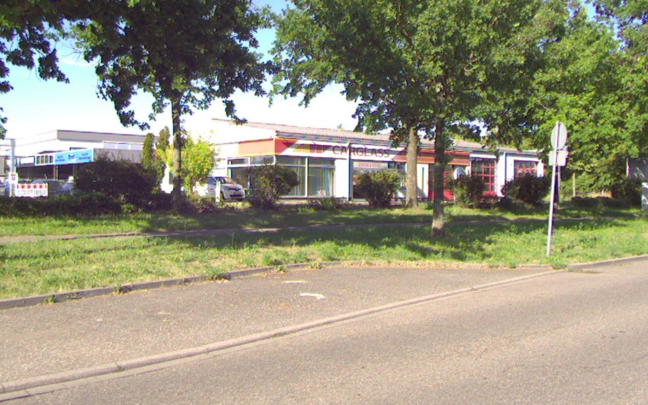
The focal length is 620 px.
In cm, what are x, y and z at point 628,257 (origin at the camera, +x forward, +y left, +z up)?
(1583, -694, -122)

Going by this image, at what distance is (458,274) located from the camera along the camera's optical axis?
11760mm

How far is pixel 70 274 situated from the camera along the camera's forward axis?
8671 millimetres

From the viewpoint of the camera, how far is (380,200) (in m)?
29.9

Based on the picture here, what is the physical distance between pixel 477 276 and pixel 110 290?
21.5 feet

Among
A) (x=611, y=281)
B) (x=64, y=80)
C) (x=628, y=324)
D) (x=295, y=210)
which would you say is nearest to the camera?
(x=628, y=324)

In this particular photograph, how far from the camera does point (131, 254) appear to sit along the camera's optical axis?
36.3 ft

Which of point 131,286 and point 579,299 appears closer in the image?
point 131,286

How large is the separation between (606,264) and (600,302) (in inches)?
215

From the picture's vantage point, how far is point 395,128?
34.5 m

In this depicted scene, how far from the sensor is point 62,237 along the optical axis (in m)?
13.5

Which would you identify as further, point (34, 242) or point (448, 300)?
point (34, 242)

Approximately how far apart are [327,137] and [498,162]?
1957 cm

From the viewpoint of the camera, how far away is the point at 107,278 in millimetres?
8868

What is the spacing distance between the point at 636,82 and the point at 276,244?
17110 millimetres

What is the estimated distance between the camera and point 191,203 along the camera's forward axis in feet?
74.8

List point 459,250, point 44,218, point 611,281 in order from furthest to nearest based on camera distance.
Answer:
1. point 44,218
2. point 459,250
3. point 611,281

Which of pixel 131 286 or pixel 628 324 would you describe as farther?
pixel 131 286

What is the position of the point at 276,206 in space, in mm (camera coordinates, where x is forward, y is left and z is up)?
(25590, 2000, -155)

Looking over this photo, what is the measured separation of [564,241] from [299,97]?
18738 millimetres

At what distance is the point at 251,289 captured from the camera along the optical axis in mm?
9156

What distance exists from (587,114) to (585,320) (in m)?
18.6

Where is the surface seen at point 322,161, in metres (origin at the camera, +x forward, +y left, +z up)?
(40.61, 0.20, 2.54)
